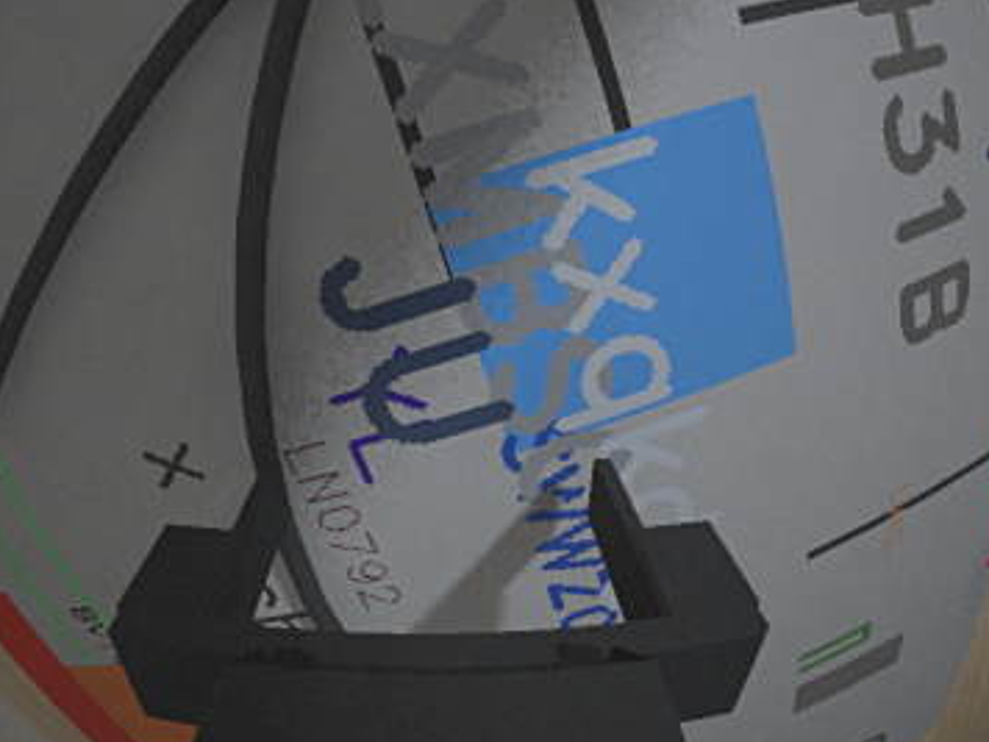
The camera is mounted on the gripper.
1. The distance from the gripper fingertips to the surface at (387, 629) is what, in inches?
It measures 2.0 inches.
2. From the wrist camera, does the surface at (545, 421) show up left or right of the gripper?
right
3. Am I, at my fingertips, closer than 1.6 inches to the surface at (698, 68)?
No.
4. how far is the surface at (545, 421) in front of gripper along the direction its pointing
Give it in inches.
0.3 inches more.
